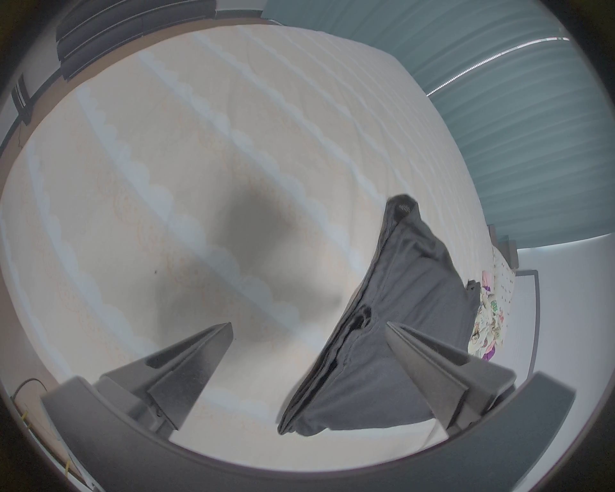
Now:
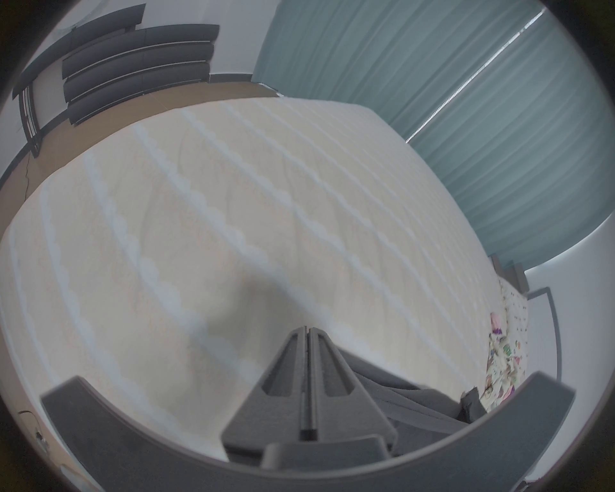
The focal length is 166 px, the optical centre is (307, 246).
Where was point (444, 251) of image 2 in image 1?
[453, 195]
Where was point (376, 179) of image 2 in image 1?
[405, 118]
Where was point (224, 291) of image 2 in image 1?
[311, 165]
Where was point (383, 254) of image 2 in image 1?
[413, 175]
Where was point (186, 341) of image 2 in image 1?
[283, 201]
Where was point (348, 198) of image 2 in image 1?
[386, 125]
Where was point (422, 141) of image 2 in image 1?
[440, 98]
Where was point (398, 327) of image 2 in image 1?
hidden
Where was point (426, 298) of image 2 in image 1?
[440, 223]
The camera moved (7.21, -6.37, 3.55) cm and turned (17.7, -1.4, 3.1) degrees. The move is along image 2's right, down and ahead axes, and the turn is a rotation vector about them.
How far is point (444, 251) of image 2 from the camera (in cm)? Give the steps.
Match in image 1: (453, 195)
Lens distortion: too large to triangulate
Depth ~ 35.5 cm
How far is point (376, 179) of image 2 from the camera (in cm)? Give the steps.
Match in image 1: (405, 118)
Lens distortion: too large to triangulate
Depth ~ 32.7 cm
